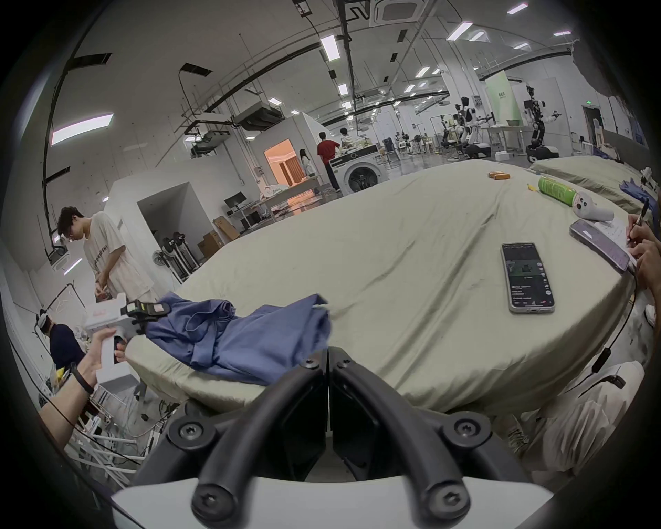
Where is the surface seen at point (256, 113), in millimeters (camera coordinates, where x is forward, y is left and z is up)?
(4560, 2281, 4672)

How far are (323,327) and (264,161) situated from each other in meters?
7.96

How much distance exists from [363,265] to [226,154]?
791.8 cm

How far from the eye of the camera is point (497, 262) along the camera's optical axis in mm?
251

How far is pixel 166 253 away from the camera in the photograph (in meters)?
3.26

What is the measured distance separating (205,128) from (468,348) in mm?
7625

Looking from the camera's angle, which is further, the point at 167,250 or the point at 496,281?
the point at 167,250

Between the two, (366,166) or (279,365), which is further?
(366,166)

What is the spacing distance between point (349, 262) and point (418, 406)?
336 millimetres

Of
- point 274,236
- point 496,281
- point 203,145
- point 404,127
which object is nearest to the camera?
point 496,281

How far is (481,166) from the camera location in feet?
2.41

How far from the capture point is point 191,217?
16.806 ft

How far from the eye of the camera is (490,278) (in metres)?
0.24

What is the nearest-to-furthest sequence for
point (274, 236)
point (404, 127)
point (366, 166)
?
point (274, 236), point (366, 166), point (404, 127)

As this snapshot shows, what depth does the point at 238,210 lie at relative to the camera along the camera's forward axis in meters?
5.82

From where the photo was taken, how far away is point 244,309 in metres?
0.47

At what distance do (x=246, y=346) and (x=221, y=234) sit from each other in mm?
6213

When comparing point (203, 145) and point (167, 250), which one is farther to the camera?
point (203, 145)

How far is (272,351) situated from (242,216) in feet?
22.39

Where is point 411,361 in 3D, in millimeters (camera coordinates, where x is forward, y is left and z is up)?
(204, -97, -115)

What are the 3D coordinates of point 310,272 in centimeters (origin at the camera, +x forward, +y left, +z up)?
(49.2, 5.2, -1.9)

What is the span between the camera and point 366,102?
20.335 ft

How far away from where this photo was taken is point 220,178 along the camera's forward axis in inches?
226.38
